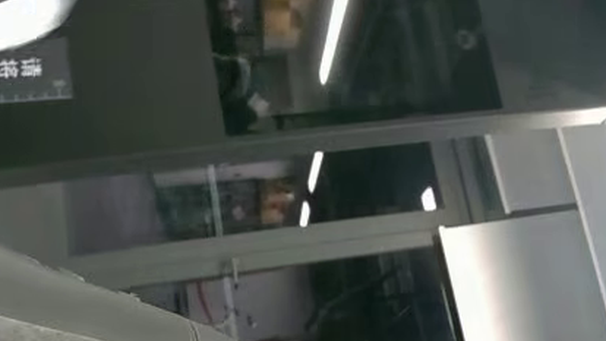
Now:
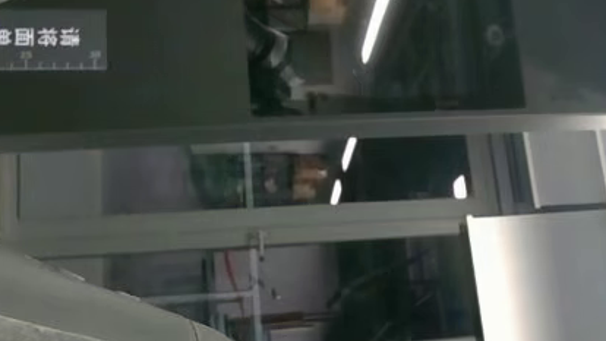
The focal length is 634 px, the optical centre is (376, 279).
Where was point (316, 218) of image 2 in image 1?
[288, 241]
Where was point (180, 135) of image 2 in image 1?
[153, 160]
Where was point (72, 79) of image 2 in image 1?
[38, 110]
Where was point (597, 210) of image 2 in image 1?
[567, 211]
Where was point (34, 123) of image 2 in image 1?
out of view
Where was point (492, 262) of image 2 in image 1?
[468, 271]
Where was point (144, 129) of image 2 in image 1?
[114, 156]
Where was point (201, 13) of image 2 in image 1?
[165, 35]
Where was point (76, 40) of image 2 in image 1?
[38, 70]
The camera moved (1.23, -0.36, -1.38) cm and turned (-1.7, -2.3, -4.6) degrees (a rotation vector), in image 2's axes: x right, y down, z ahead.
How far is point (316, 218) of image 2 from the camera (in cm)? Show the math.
In image 1: (288, 241)
Lens distortion: small
With the camera's turn undone = (288, 241) rotated by (1.7, 2.3, 4.6) degrees = (318, 216)
Parallax in x = 318 − 316 = 2 px, too small to triangulate
Estimated depth ≈ 302.0 cm
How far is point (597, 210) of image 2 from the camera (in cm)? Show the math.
In image 1: (567, 211)
Lens distortion: small
With the camera's turn undone = (567, 211) rotated by (1.7, 2.3, 4.6) degrees = (601, 208)
Parallax in x = 601 − 597 = 4 px, too small to triangulate
Estimated depth ≈ 319.9 cm
